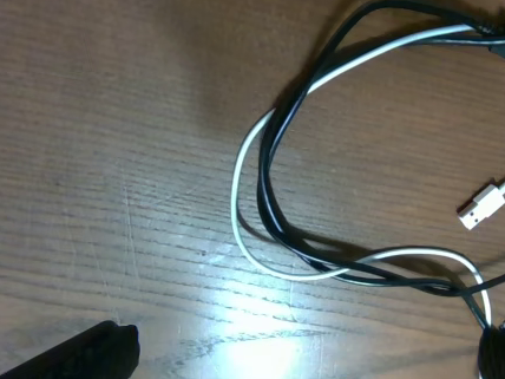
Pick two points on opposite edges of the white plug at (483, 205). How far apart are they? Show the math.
Actual size ≈ 2.7 cm
Edge pixels: (464, 225), (499, 190)
Size in pixels = sqrt((499 - 464)^2 + (225 - 190)^2) = 49 px
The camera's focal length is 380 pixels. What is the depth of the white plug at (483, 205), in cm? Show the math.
Distance = focal length * actual size / size in pixels = 380 * 2.7 / 49 = 20.9 cm
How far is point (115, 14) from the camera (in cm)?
16.3
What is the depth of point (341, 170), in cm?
20.0
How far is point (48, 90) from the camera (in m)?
0.17
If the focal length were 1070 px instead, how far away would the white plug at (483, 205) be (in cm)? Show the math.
Distance = focal length * actual size / size in pixels = 1070 * 2.7 / 49 = 59.0 cm
